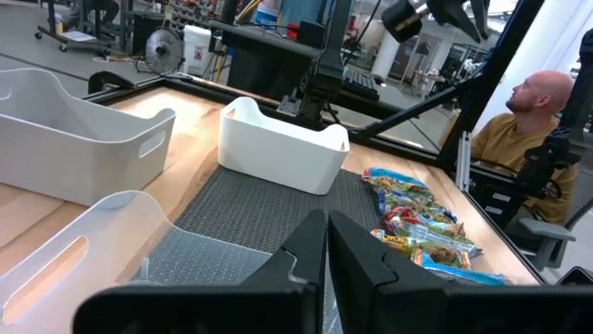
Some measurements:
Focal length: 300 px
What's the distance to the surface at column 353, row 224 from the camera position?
9.1 cm

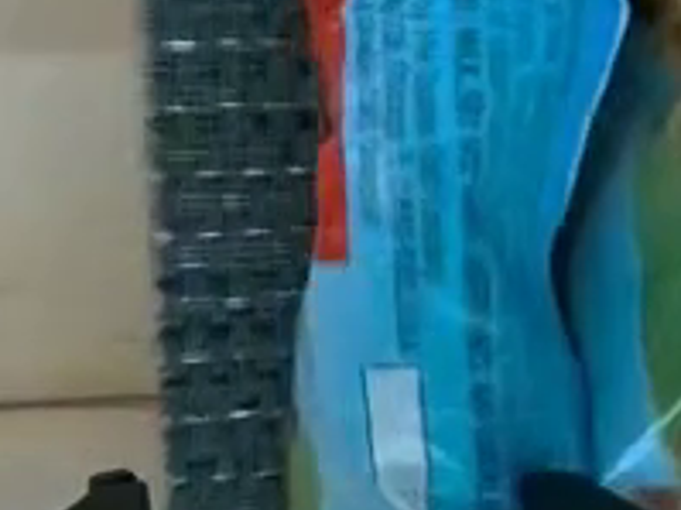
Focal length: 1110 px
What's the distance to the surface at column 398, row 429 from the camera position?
10.3 cm

